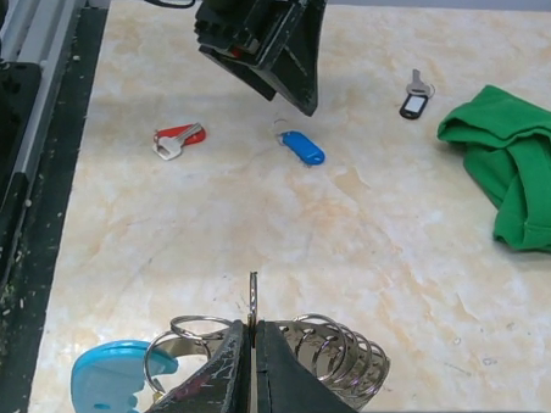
If the gripper traveled in a straight line from the camera to each object, which trip would be shorter, the black-headed key near column 415, row 95 or the light blue tag near column 106, row 379?
(A) the light blue tag
(B) the black-headed key
(A)
Which way, left or right in the image, would the black-headed key near column 415, row 95 be shoved if the light blue tag near column 106, row 379 were pushed straight into it?
(A) right
(B) left
(A)
If the light blue tag near column 106, row 379 is ranked as less distant from the camera than the black-headed key near column 415, row 95, is that ranking correct or wrong?
(A) wrong
(B) correct
(B)
Suppose the picture were reflected as in a mirror. Where would the black-headed key near column 415, row 95 sit relative to the gripper, right or left?
(A) right
(B) left
(B)
In a y-up frame laid over the photo, is the y component of the offset vector from the light blue tag near column 106, row 379 toward the black-headed key near column 415, row 95 negative or positive?
(A) positive
(B) negative
(A)
After a left-right mirror of this image, would the light blue tag near column 106, row 379 sit in the right or left half?
(A) left
(B) right
(B)
